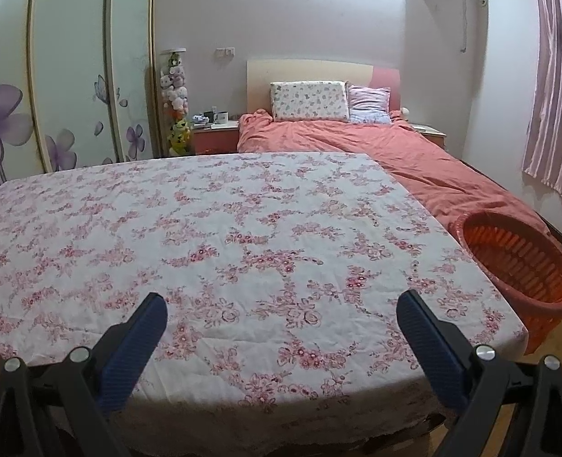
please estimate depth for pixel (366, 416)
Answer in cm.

Seen from the camera, pixel (366, 416) lies at a depth of 19.4 cm.

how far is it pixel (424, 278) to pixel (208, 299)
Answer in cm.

The Euclidean distance from pixel (424, 278) to pixel (208, 299) measures 23.9 cm.

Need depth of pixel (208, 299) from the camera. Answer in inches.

The depth of pixel (208, 299) is 10.4 in.

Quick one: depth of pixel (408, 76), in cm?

Relative to the camera, pixel (408, 76) sits at a depth of 229.6 cm.

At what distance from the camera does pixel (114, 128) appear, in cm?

The depth of pixel (114, 128) is 154.0 cm.

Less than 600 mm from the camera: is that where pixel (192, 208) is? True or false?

True

